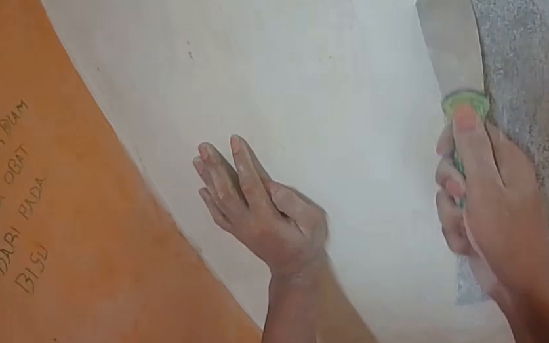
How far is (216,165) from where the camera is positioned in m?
0.377

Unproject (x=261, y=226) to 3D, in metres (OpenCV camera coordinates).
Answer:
(-0.013, 0.052, 0.383)

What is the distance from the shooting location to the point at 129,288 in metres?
0.350

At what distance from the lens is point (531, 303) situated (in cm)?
19.7

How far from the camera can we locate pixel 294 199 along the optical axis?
389 millimetres

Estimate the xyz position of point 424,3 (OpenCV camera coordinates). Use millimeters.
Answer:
(104, -126, 262)

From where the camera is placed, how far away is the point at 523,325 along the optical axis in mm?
210

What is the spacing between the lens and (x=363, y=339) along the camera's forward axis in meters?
0.577

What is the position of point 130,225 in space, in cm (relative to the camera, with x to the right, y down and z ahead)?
(-13.8, 4.8, 36.6)

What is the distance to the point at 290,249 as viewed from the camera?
390mm

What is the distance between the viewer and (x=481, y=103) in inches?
9.65

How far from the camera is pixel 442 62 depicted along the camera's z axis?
260mm
